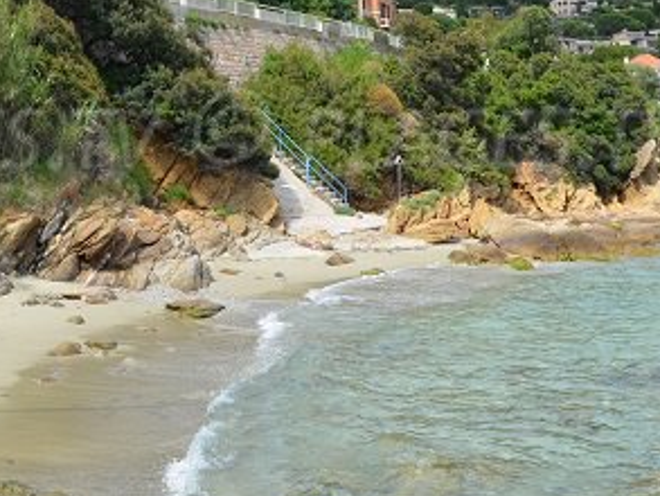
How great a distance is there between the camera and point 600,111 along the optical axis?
4184cm

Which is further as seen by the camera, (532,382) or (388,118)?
(388,118)

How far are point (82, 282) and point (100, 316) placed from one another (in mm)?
2819

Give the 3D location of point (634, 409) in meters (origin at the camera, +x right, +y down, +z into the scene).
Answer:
(3.15, 1.66, 10.64)

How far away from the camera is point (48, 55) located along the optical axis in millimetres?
21854

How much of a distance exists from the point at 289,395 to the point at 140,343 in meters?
3.29

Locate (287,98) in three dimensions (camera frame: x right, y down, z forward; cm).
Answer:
(-141, -492, 3258)

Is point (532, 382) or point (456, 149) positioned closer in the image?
point (532, 382)

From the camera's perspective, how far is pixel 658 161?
160ft

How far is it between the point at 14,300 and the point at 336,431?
7.43 meters

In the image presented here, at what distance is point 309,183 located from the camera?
30.2 meters

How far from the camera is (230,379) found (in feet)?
38.4

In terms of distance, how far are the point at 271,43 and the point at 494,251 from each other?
44.7ft

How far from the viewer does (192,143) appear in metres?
24.9

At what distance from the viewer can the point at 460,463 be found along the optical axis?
28.4ft

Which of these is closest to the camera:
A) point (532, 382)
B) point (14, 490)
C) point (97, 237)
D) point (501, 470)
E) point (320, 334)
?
point (14, 490)

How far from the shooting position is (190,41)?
94.0 feet

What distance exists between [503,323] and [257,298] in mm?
4534

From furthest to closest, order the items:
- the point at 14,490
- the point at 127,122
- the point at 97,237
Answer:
the point at 127,122
the point at 97,237
the point at 14,490

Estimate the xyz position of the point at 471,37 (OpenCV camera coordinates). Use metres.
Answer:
(5.35, -7.94, 37.44)

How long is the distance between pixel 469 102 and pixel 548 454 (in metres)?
29.6

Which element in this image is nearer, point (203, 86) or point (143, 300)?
point (143, 300)

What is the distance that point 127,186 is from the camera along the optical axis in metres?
23.0
